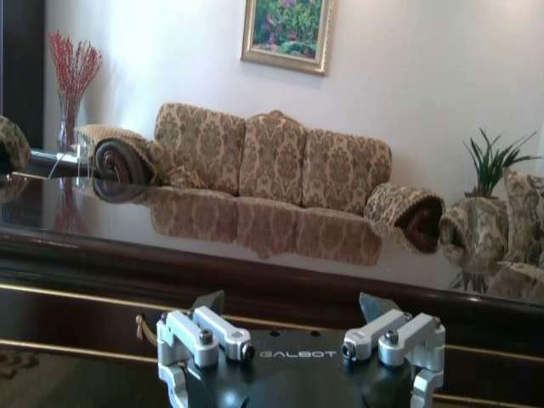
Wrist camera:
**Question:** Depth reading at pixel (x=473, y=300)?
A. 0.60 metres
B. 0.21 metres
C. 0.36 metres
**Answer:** A. 0.60 metres

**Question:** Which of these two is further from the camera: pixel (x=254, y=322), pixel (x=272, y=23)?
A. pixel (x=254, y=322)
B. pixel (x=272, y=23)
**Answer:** B. pixel (x=272, y=23)

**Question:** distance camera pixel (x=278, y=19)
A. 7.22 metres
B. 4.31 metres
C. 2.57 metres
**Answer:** C. 2.57 metres

